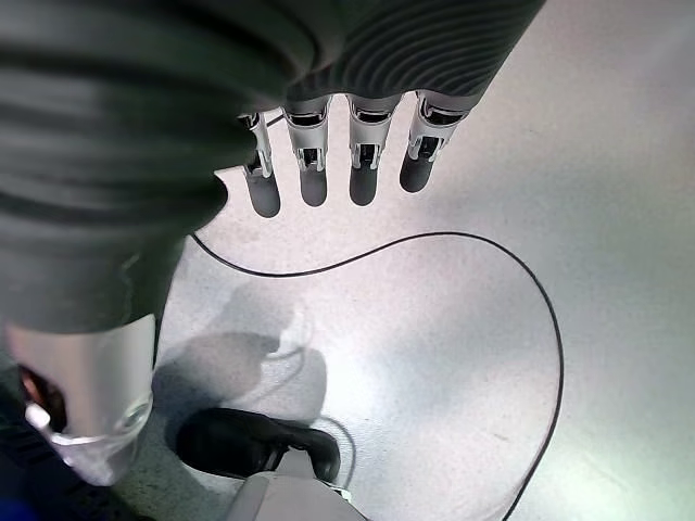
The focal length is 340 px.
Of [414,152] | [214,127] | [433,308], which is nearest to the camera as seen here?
[214,127]

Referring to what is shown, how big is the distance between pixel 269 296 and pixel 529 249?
442 mm

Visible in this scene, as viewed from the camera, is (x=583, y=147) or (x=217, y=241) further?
(x=583, y=147)

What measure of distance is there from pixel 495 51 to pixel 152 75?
77 mm

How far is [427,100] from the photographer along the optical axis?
0.335ft

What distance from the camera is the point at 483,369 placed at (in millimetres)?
532

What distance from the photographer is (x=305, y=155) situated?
0.508ft

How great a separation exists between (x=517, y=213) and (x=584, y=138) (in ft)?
0.772

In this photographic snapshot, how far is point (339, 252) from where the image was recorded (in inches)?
21.03

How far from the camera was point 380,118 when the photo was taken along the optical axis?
0.136 m

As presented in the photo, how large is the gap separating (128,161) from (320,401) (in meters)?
0.485

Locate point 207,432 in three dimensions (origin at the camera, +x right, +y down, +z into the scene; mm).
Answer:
(-150, 191, 420)

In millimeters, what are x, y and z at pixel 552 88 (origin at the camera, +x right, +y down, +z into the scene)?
(434, -369, 677)

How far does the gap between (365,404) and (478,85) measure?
467 mm

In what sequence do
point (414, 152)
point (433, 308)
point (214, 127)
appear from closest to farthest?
point (214, 127)
point (414, 152)
point (433, 308)

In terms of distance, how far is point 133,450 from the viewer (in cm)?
8.3

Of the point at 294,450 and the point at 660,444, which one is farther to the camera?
the point at 660,444

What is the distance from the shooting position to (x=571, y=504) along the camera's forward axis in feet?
1.701

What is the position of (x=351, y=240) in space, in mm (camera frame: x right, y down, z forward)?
(31, -57, 541)

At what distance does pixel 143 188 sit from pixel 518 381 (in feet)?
2.002

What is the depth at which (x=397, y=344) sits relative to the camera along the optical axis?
0.519 m

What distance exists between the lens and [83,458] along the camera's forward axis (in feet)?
0.233

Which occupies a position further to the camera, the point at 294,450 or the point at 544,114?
the point at 544,114
